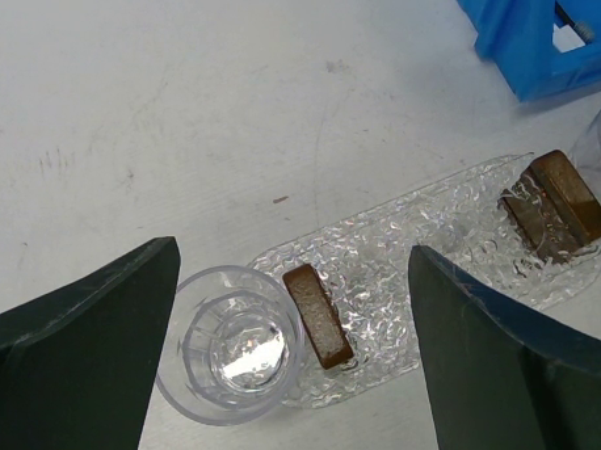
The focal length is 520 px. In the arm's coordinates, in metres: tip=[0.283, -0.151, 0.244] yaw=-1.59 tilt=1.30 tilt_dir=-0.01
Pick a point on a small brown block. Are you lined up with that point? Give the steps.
Small brown block: pixel (303, 284)
Spot straight below the gripper: (310, 333)
Offset right in the image ≈ -0.005 m
Offset up in the image ≈ 0.028 m
Image right, in the arm's axes = (cos(yaw), sin(yaw)) = (cos(-1.59), sin(-1.59)) = (-0.019, -1.000)
Image up, in the arm's axes = (-sin(yaw), cos(yaw)) = (1.000, -0.019)
Move = offset right × image right + offset up × image up = -0.005 × (-0.019, -1.000) + 0.028 × (1.000, -0.019) = (0.028, 0.004) m
Goal = tip + move = (0.283, -0.151) + (0.028, 0.004) = (0.311, -0.147) m
Length of the move = √(0.028² + 0.004²) = 0.028 m
Lined up (within 0.02 m)? 0.028 ≥ 0.02, so no
